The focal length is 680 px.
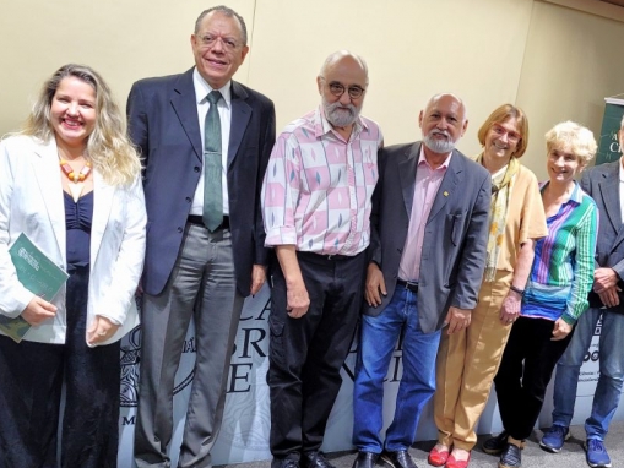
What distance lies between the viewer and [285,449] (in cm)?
277

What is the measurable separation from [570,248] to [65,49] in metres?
3.16

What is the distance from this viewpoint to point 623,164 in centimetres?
322

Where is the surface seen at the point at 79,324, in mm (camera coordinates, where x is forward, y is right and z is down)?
(2286, -775, 301)

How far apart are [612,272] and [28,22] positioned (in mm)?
3527

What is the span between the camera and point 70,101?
2.22 m

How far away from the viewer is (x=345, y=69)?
252 centimetres

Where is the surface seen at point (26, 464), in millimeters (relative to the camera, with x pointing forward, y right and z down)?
(2342, -973, 789)

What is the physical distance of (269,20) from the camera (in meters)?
4.70

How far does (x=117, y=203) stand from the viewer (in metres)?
2.26

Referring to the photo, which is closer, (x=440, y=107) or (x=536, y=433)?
(x=440, y=107)

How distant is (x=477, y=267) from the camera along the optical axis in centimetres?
276

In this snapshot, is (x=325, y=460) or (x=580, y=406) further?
(x=580, y=406)

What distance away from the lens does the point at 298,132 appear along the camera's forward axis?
2523mm

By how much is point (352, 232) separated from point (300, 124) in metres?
0.45

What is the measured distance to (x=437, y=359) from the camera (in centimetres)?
308

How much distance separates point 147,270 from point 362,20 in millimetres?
3223

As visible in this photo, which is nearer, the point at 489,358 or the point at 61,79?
the point at 61,79

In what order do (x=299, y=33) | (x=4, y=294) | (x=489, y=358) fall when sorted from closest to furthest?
(x=4, y=294), (x=489, y=358), (x=299, y=33)

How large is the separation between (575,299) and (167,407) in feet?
5.93

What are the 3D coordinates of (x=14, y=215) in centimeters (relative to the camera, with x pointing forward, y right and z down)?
(217, -94, -6)

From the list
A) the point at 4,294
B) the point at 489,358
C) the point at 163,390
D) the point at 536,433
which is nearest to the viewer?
the point at 4,294

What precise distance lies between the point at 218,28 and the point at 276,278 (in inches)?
36.9
